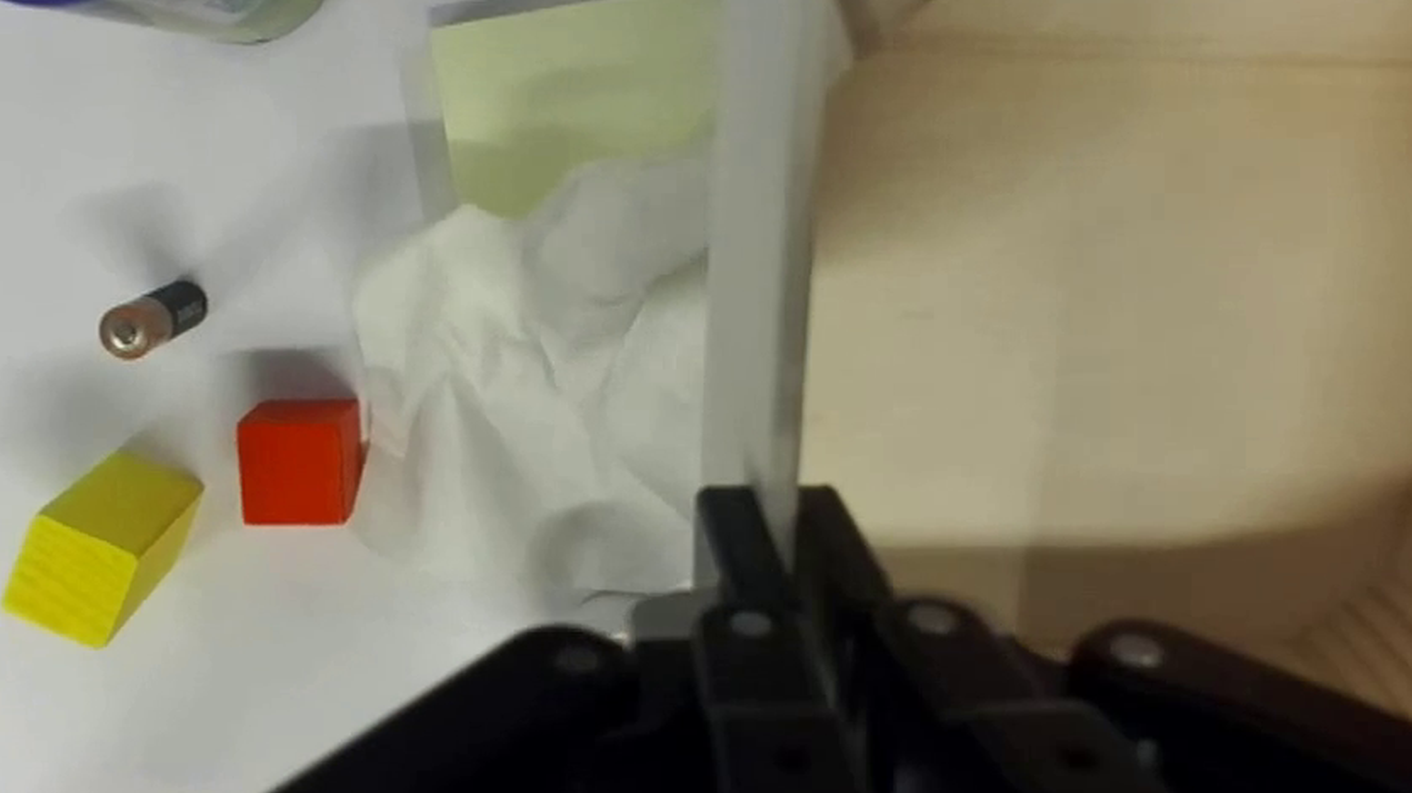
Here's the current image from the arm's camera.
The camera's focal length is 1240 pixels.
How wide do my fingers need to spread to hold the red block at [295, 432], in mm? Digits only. 32
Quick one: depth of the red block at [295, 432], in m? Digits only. 0.328
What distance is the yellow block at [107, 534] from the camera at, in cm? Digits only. 30.9
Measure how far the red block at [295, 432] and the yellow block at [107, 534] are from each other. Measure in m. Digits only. 0.053
